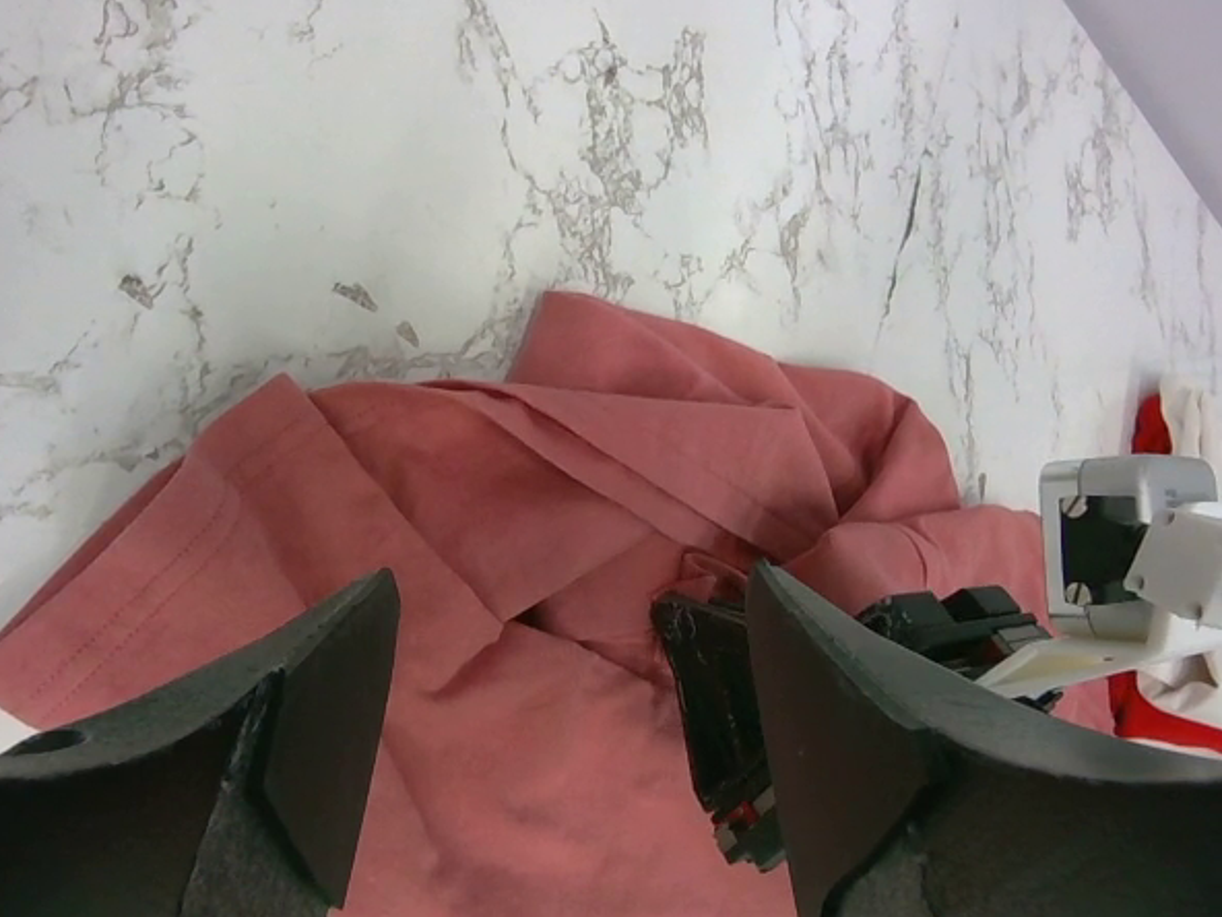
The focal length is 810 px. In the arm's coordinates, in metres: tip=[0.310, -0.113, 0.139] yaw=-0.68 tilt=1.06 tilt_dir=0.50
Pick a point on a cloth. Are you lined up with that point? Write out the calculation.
Cloth: at (645, 457)
Going straight down, the gripper lands at: (347, 570)
Offset right in the picture: about 0.091 m
Offset up in the picture: about 0.037 m
Picture right, in the arm's axes = (cos(yaw), sin(yaw)) = (cos(-0.68), sin(-0.68)) = (0.778, -0.629)
Picture up, in the arm's axes = (-sin(yaw), cos(yaw)) = (0.629, 0.778)
Move = offset right * picture right + offset up * picture up = 0.091 * (0.778, -0.629) + 0.037 * (0.629, 0.778) = (0.094, -0.028) m
Goal = tip + move = (0.310, -0.113) + (0.094, -0.028) = (0.404, -0.141) m
Distance to move = sqrt(0.094^2 + (-0.028)^2) = 0.098 m
Lined up (within 0.02 m)? 0.098 >= 0.02, so no
